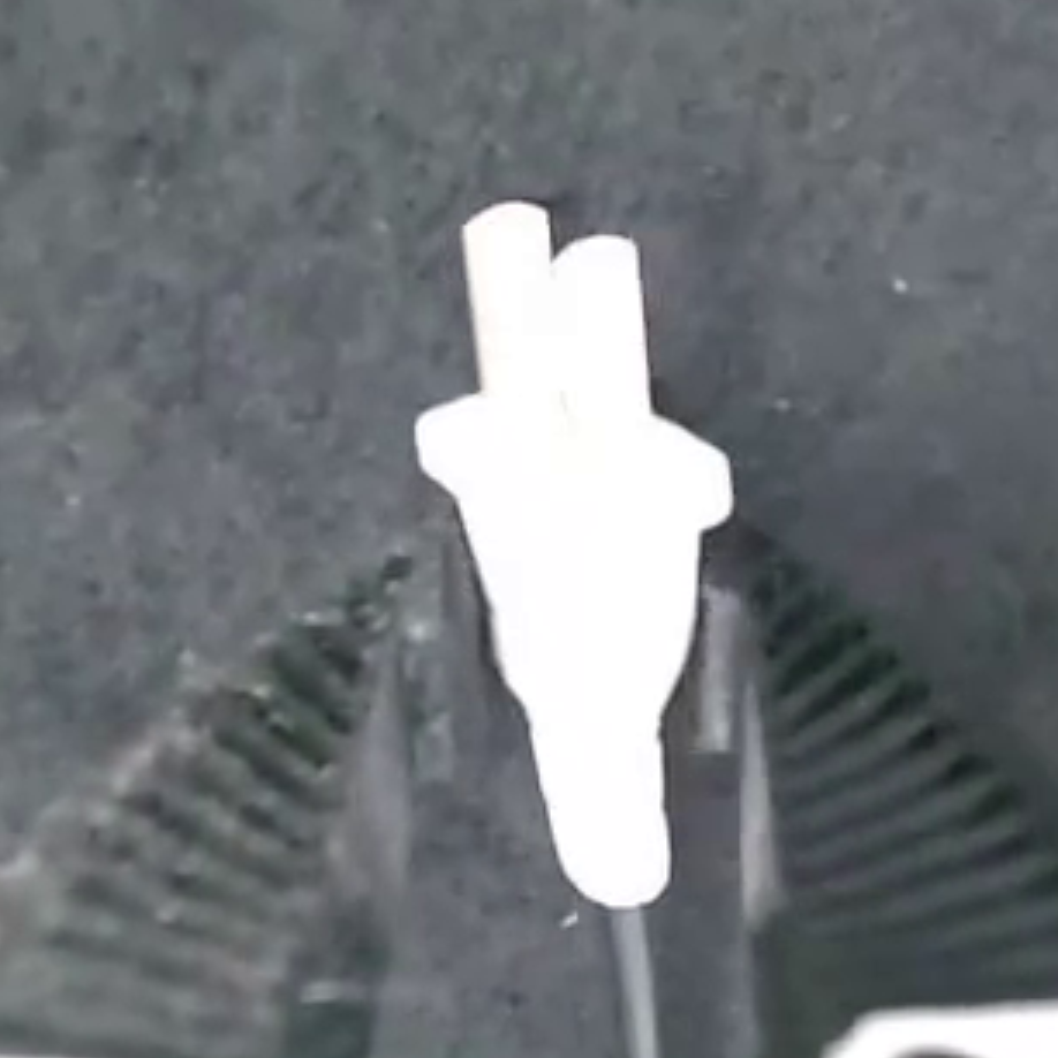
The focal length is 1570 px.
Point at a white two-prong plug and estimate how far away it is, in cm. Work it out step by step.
Position in the image: (568, 489)
Endpoints: (482, 586), (730, 499)
Size in pixels = √((730 - 482)² + (586 - 499)²) = 263 px
Actual size ≈ 1.9 cm
Depth = focal length × actual size / size in pixels = 1570 × 1.9 / 263 = 11.3 cm
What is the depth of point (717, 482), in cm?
11.6
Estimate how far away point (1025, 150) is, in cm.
11.1
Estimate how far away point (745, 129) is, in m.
0.109
